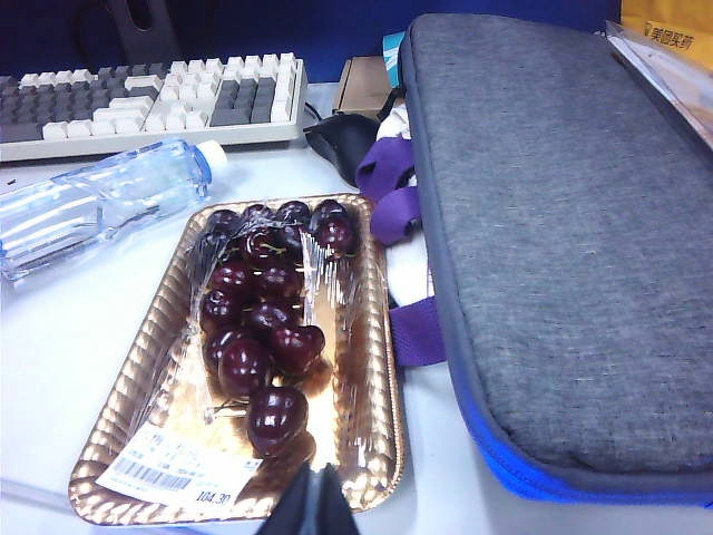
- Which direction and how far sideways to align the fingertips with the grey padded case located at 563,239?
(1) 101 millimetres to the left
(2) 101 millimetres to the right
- 2
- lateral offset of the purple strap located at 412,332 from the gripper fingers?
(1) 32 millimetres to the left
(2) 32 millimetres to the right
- 2
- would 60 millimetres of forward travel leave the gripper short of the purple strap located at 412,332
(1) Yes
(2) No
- 1
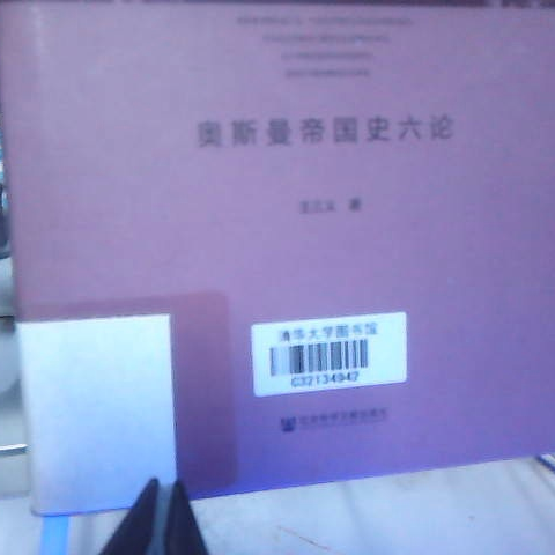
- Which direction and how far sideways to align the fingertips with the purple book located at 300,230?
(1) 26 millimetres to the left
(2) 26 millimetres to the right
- 2
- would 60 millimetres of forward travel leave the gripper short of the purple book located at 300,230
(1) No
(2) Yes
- 1
